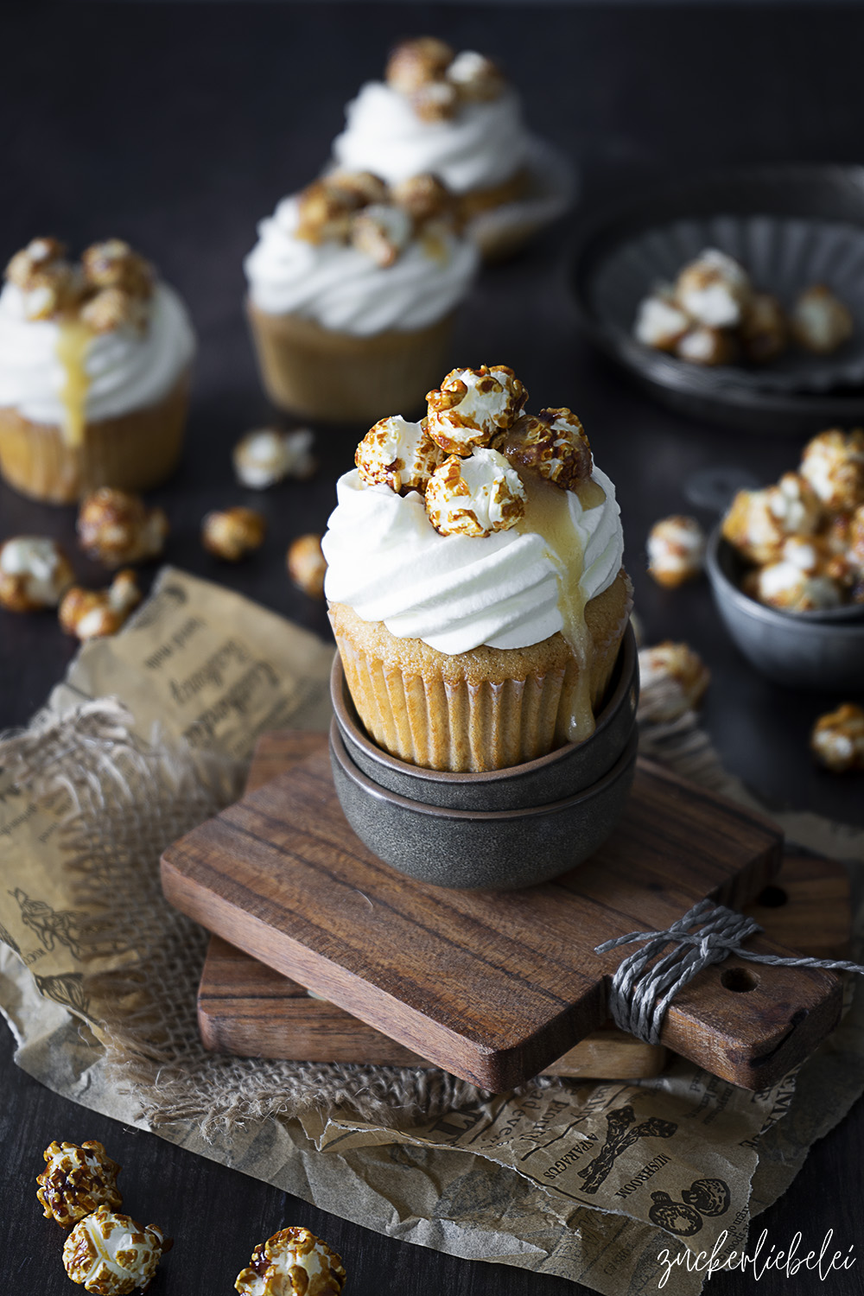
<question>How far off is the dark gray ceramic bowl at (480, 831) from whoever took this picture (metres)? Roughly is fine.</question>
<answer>0.48 metres</answer>
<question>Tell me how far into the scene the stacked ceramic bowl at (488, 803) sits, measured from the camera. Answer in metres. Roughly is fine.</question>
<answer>0.47 metres</answer>
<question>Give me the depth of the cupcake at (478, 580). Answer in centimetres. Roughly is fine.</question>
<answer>45 centimetres</answer>
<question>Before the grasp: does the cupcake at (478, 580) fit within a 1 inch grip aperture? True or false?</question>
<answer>False</answer>
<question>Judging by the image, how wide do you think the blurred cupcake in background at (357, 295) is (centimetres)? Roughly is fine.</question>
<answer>7 centimetres</answer>
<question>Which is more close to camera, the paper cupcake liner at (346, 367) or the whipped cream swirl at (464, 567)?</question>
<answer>The whipped cream swirl</answer>
